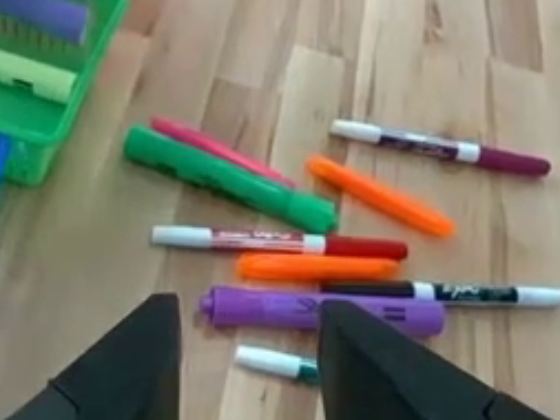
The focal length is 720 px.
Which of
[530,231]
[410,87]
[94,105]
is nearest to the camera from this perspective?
[94,105]

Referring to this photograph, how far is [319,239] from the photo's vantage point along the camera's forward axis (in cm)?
38.4

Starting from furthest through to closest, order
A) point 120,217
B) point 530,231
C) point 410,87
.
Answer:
point 410,87 > point 530,231 > point 120,217

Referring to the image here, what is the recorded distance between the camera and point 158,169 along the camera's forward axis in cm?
39.1

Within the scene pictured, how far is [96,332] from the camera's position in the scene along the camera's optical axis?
0.331 m

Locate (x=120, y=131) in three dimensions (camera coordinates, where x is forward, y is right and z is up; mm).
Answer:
(401, -91, 45)

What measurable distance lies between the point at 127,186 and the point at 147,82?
0.078 metres

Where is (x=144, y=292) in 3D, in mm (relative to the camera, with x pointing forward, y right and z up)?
(349, -67, -41)

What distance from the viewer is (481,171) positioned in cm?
45.7

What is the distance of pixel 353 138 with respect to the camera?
43.9 cm

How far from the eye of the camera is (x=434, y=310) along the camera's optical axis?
372mm

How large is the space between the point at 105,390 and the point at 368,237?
328 mm

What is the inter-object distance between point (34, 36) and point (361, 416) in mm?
369

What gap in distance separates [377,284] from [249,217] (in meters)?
0.076

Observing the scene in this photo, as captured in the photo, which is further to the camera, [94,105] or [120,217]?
[94,105]

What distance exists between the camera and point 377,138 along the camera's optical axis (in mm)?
440

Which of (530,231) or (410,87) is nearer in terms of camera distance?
(530,231)

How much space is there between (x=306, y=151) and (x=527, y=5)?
254 millimetres

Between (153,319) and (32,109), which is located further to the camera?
(32,109)

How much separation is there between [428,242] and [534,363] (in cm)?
8.3

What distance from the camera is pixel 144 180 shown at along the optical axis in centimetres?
38.6

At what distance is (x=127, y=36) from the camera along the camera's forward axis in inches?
17.47

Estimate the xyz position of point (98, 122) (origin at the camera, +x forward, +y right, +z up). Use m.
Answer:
(0.399, -0.104, 0.050)
